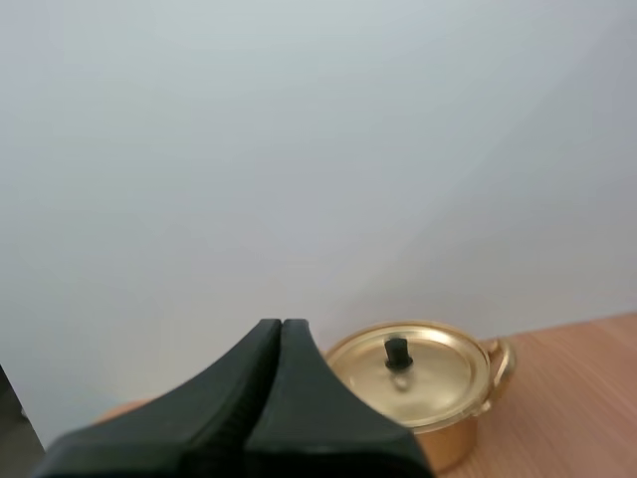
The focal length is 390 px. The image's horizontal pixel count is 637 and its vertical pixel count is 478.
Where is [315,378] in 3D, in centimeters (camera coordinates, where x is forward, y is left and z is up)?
(7.9, 0.2, -2.9)

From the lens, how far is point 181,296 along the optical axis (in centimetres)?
50.8

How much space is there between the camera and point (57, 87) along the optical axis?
427 millimetres

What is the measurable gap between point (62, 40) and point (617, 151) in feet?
2.13

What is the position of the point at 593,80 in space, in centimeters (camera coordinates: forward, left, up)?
(44.3, -31.0, 18.3)

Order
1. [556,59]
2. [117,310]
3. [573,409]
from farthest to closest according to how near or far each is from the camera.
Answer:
1. [117,310]
2. [556,59]
3. [573,409]

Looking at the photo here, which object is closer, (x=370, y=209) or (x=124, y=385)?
(x=370, y=209)

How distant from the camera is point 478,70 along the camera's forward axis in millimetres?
438

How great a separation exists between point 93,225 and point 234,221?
0.578 feet

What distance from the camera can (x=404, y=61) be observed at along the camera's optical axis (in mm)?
433

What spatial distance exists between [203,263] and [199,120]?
0.575 feet

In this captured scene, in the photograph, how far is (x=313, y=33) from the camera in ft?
1.38

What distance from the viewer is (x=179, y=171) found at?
460 millimetres

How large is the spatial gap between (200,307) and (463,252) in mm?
351

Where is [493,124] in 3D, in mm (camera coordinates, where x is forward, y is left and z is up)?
(455, -198, 134)

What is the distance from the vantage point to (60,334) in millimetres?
518

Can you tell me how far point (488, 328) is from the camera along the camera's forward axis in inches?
20.68

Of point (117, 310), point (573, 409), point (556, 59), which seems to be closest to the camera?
point (573, 409)

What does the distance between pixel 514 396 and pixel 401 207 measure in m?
0.24

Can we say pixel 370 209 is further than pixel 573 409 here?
Yes

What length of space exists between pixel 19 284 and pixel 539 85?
2.260ft

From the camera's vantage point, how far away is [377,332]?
0.45m

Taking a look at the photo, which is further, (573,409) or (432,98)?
(432,98)
